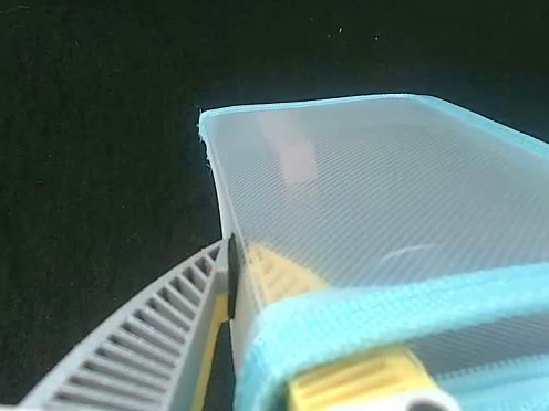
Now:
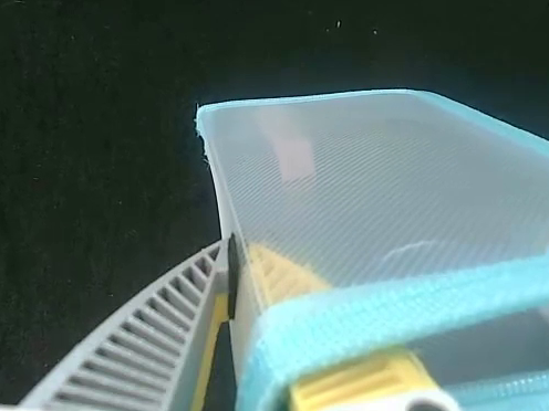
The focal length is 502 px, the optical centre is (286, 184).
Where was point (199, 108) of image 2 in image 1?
[202, 114]
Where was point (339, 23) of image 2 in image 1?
[340, 29]
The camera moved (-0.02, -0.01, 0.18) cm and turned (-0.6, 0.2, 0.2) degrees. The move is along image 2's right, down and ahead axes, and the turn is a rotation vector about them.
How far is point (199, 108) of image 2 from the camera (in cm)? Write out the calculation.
Same point in image 1: (202, 114)
Lens distortion: small
Corrected for the turn = (202, 114) rotated by (0.6, -0.2, -0.2) degrees = (200, 109)
Shift in x = 200 - 199 = 1 px, too small to triangulate
Depth by eye ≈ 27.8 cm
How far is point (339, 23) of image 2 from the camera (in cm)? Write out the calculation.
Same point in image 1: (340, 29)
Lens distortion: small
Corrected for the turn = (340, 29) rotated by (0.6, -0.2, -0.2) degrees = (338, 23)
Shift in x = 338 - 339 = -1 px, too small to triangulate
Depth by eye ≈ 30.3 cm
